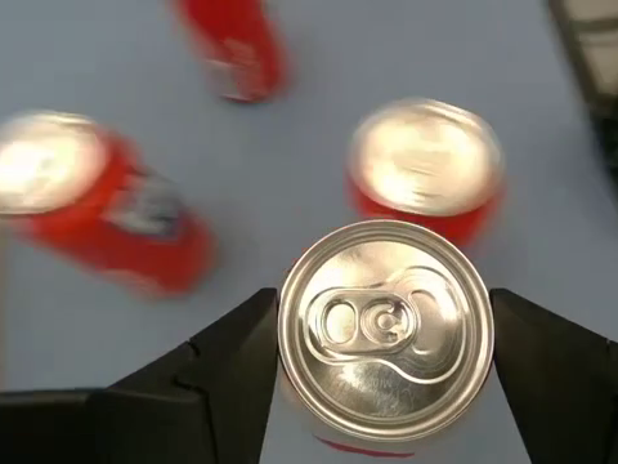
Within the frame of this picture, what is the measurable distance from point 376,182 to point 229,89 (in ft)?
0.654

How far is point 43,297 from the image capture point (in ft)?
1.075

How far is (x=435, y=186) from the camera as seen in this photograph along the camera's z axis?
0.587 ft

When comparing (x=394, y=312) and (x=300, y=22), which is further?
(x=300, y=22)

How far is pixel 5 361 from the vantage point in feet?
1.019

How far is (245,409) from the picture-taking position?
0.256 feet

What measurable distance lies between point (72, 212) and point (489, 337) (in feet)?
0.590

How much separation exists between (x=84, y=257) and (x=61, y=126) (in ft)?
0.209

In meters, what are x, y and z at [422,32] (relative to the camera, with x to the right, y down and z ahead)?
(0.106, -0.184, 0.378)

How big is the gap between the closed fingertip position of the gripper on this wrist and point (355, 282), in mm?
15

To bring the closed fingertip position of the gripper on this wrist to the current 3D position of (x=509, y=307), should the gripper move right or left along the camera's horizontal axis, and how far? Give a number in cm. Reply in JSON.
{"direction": "right", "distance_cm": 2.5}

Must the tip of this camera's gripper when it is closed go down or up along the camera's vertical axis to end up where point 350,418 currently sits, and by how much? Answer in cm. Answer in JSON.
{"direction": "down", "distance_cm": 2.9}

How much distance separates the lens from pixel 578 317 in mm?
260

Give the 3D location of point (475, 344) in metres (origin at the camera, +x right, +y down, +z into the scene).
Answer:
(0.045, 0.030, 0.109)

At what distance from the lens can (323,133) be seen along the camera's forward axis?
1.154 feet

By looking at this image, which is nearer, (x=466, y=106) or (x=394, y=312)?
(x=394, y=312)

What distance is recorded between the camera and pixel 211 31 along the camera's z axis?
282 mm

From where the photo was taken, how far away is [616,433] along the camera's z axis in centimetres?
5.8

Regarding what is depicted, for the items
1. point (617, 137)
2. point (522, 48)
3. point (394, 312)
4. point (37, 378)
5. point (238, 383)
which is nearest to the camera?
point (238, 383)

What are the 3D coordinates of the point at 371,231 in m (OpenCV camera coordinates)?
(0.019, 0.000, 0.126)

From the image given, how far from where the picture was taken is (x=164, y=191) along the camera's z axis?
0.808ft

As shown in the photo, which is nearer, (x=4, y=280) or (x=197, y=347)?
(x=197, y=347)

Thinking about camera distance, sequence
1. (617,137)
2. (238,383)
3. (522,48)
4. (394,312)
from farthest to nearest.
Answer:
(522,48)
(617,137)
(394,312)
(238,383)

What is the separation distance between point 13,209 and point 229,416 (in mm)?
177

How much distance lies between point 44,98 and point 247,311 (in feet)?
1.399

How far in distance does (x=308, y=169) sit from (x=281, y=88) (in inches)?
3.43

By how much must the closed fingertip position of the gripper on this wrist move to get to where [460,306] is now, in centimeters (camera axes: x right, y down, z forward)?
(2.2, 0.1, 0.6)
